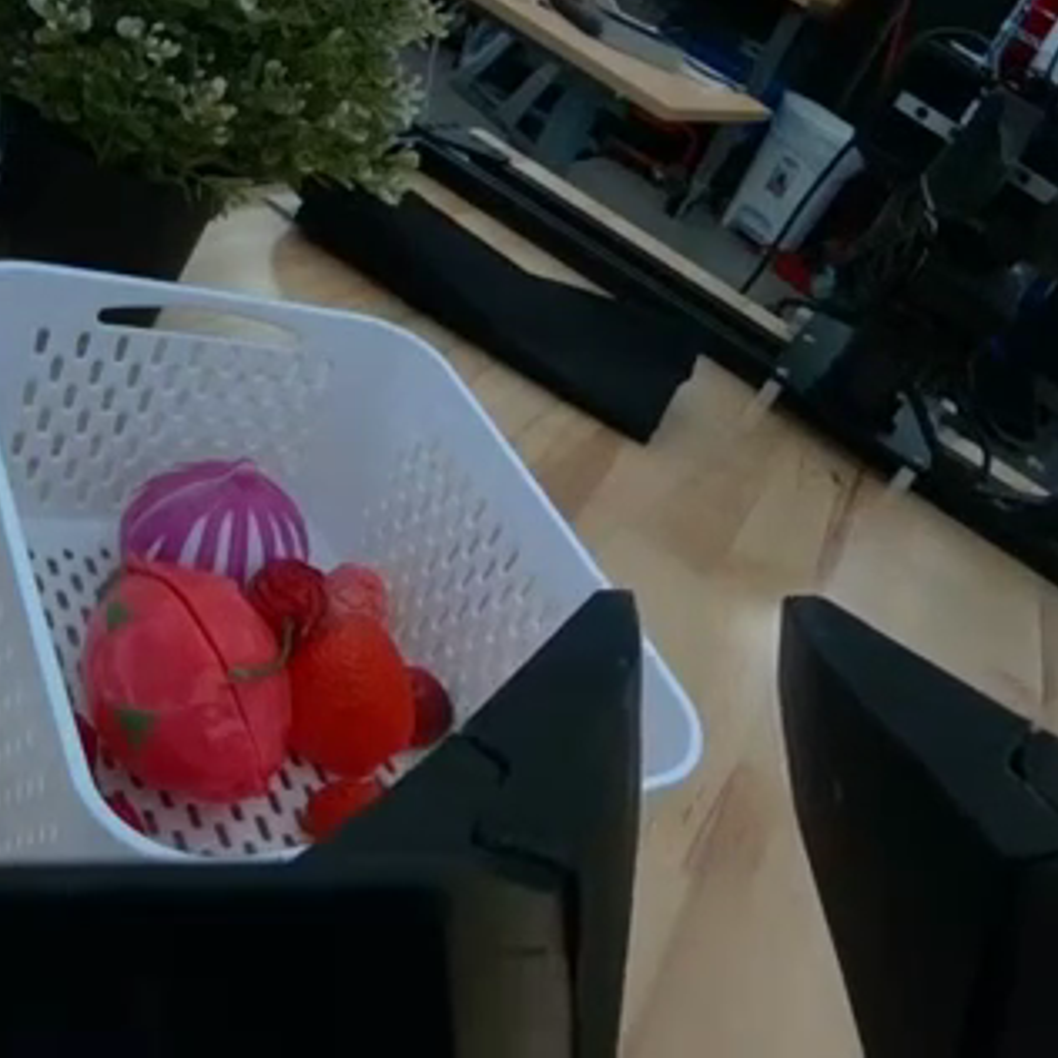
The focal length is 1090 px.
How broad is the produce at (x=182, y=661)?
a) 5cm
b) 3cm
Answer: a)
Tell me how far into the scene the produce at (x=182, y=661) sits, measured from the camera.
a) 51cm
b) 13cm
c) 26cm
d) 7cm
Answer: c)
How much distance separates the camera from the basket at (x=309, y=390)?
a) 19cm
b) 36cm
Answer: b)
